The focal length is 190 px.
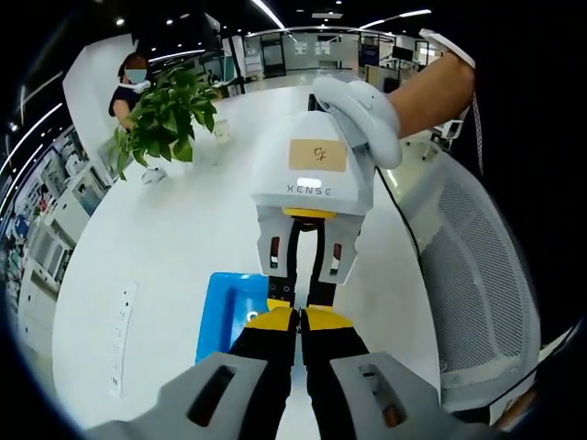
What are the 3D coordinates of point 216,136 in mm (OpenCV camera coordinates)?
(-305, -322, 638)

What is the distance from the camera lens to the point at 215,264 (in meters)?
0.333

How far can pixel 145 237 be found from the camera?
0.391 meters

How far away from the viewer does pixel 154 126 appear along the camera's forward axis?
352 mm

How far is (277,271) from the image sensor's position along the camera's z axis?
15.4 centimetres

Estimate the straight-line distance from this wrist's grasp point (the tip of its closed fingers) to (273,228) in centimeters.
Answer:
6.8

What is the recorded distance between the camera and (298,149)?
0.277ft

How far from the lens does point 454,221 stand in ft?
0.895

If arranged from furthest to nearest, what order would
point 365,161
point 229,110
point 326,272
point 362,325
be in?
point 229,110 > point 362,325 > point 326,272 > point 365,161

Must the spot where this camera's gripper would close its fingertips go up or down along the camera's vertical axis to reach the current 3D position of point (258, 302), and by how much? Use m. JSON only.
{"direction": "down", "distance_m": 0.067}

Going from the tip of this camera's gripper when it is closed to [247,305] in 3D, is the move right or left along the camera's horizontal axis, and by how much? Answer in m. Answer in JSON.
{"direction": "left", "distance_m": 0.082}

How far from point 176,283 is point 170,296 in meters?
0.030

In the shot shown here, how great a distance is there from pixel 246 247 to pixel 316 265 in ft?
0.738

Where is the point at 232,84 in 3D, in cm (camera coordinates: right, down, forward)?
(-55.8, -117.0, 129.4)

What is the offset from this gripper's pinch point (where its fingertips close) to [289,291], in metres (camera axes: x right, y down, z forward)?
(-0.010, 0.000, 0.039)

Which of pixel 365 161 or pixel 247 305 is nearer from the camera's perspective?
pixel 365 161

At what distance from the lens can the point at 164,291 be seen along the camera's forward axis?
0.296 m

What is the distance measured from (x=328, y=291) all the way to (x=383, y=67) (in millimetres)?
5863

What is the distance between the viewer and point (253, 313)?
26.5 cm

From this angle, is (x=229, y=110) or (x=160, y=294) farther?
(x=229, y=110)

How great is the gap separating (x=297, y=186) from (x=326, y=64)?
6361 millimetres

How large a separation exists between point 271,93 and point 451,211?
1.390m

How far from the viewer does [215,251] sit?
13.83 inches

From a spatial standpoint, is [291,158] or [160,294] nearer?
[291,158]

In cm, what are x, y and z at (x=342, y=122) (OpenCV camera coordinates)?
(2.2, -4.9, 8.6)

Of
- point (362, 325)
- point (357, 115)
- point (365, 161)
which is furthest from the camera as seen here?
point (362, 325)

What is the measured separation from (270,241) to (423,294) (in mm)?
272
